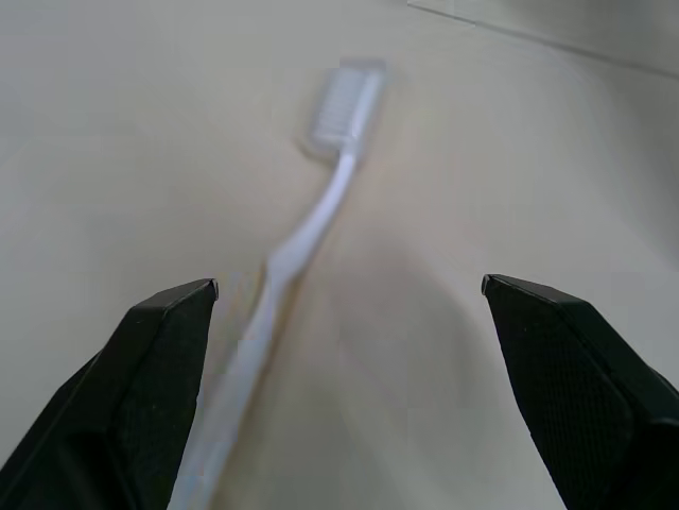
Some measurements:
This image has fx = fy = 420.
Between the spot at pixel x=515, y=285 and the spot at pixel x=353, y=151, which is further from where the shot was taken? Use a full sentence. Of the spot at pixel x=353, y=151 and the spot at pixel x=515, y=285, the camera is farther from the spot at pixel x=353, y=151.
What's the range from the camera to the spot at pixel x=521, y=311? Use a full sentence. Relative to the camera, the spot at pixel x=521, y=311 sits at a depth of 85 mm.
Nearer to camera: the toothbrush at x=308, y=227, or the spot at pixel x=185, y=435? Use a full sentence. Out of the toothbrush at x=308, y=227 and the spot at pixel x=185, y=435, closest to the camera is the spot at pixel x=185, y=435.
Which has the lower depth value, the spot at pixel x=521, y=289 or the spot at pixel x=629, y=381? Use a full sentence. Of the spot at pixel x=629, y=381 and the spot at pixel x=521, y=289, the one nearer the lens is the spot at pixel x=629, y=381.
